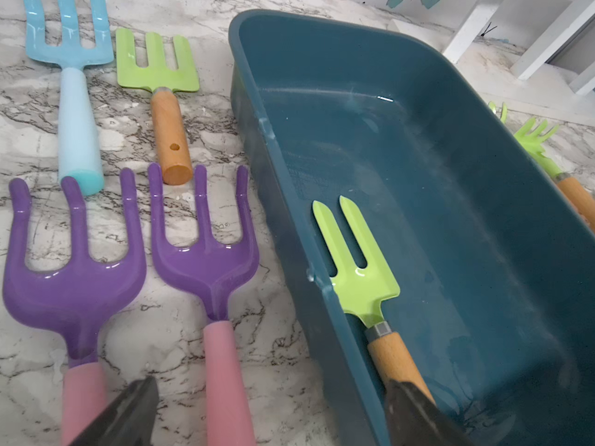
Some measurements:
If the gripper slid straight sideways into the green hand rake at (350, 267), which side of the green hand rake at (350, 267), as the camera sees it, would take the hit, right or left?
left
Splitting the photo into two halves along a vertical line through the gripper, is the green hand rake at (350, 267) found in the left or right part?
right
